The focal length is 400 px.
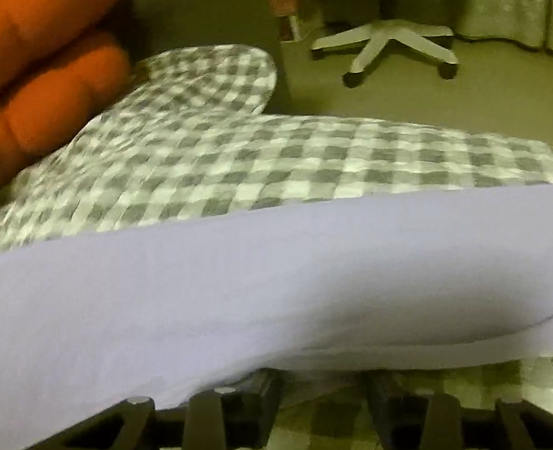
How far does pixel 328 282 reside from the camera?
0.633ft

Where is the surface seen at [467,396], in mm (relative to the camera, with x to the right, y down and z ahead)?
(77, 68, 138)

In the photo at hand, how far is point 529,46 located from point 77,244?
1.703m

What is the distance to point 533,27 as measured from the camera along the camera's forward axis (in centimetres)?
121.4

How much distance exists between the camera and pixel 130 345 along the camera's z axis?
195 mm

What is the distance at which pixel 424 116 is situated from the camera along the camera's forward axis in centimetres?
103.9

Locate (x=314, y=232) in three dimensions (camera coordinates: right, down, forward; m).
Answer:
(0.021, 0.004, 0.220)

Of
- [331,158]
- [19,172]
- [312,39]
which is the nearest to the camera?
[331,158]

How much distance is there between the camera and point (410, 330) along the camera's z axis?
0.164 meters

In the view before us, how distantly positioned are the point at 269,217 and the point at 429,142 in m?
0.136

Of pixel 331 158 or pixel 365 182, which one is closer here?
pixel 365 182

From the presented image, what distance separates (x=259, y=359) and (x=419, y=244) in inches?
3.85

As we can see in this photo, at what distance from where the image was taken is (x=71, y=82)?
1.443ft

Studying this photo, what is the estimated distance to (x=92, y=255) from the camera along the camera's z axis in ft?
0.829

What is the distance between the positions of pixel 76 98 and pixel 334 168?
14.18 inches

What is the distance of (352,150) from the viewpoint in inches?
11.21

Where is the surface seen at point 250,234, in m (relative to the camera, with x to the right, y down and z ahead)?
(-0.015, 0.005, 0.232)

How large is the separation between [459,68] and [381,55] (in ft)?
0.946

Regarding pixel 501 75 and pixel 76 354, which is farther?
pixel 501 75

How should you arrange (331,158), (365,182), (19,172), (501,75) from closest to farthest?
(365,182) < (331,158) < (19,172) < (501,75)

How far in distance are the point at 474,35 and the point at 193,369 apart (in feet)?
5.534

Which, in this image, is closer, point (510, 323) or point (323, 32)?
point (510, 323)

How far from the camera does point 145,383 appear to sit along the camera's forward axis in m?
0.177
